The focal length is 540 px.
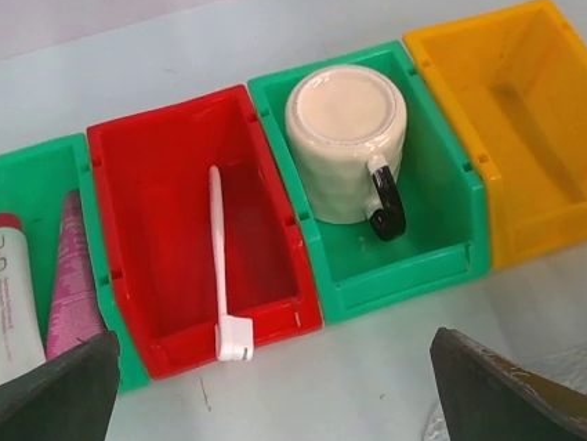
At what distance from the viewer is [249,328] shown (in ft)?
1.13

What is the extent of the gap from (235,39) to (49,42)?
7.43 inches

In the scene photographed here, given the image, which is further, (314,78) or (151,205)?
(151,205)

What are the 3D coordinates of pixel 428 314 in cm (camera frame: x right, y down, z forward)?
(10.0, 6.9, 39.5)

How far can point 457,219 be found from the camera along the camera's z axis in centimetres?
38.1

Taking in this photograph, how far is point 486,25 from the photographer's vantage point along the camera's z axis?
42.5 cm

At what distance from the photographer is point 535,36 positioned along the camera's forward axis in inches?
17.35

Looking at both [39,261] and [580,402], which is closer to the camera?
[580,402]

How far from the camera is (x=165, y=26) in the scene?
1.839ft

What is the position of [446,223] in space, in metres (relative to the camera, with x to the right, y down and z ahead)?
(0.113, 0.002, 0.401)

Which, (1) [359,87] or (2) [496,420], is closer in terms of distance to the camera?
(2) [496,420]

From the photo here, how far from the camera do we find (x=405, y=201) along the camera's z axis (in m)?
0.44

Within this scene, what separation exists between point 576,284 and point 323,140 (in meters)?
0.22

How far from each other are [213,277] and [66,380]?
12.50 inches

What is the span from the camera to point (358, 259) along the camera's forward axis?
0.42 m

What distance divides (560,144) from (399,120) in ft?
0.53

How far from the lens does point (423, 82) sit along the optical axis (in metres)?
0.40
